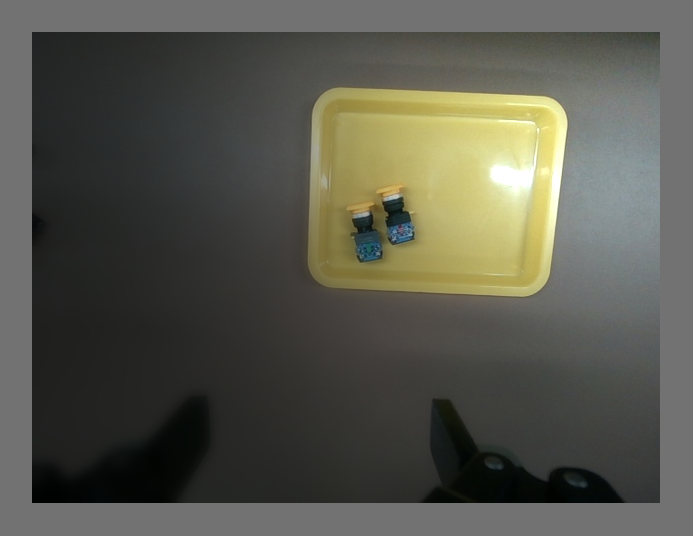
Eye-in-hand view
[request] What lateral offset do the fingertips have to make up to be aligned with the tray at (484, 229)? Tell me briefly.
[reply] Looks like 20.7 centimetres to the right.
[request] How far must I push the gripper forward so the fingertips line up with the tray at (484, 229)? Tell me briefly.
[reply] Close to 38.4 centimetres.
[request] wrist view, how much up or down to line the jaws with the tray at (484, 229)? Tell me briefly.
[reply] Moving 7.3 centimetres up aligns it.
